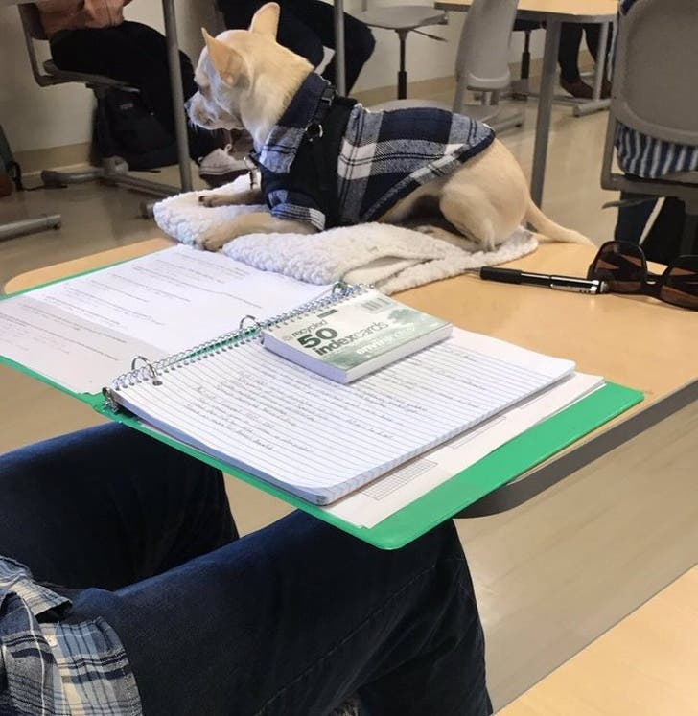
(1) depth of the black harness
No need to be exact.
Solution: about 1.5 meters
(2) Which is nearest the camera out of the spiral notebook and the sunglasses lens at pixel <619, 266>?
Solution: the spiral notebook
(3) Tell me the distance between the camera and the white fleece blanket. No need to be exact.
Solution: about 1.4 meters
(4) Please tell me the depth of the black pen as seen from the camera. No need to be exact.
Solution: about 1.3 meters
